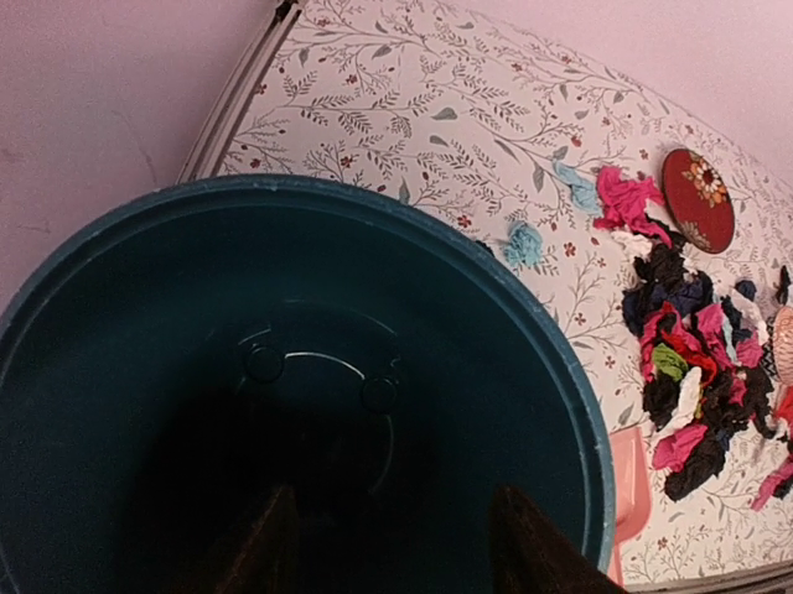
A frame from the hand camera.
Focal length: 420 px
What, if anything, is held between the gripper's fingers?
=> The gripper isn't holding anything.
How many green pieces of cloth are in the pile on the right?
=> There is one green piece of cloth.
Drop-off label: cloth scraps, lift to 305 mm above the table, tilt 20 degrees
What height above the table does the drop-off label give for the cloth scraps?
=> 305 mm
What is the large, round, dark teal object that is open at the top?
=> It is a plastic bin or tub.
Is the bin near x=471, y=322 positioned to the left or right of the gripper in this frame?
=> right
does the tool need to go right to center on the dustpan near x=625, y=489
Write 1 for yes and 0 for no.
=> 1
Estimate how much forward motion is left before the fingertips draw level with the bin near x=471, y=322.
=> approximately 86 mm
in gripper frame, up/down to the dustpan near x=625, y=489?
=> 289 mm down
